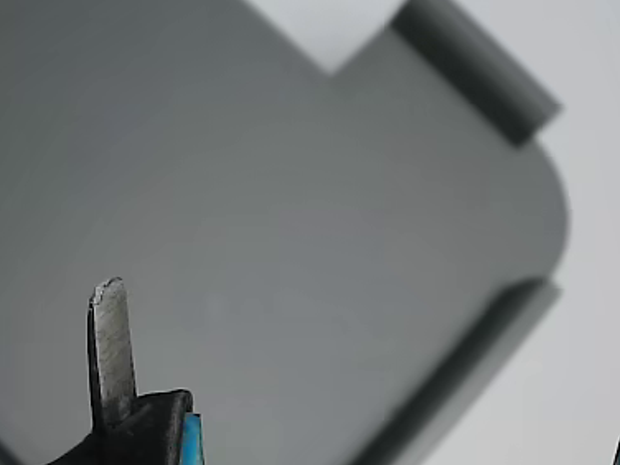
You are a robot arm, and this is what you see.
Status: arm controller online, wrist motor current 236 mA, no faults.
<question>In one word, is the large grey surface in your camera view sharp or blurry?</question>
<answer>Blurry</answer>
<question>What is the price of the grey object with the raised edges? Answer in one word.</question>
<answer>Unknown</answer>
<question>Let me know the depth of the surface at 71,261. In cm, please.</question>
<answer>around 28.9cm</answer>
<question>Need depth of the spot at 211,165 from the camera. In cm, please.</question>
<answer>around 30.7cm</answer>
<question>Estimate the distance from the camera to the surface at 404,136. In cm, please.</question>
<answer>around 32.5cm</answer>
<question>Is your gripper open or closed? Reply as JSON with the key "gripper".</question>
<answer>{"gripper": "open"}</answer>
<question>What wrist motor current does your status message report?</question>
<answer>236 mA</answer>
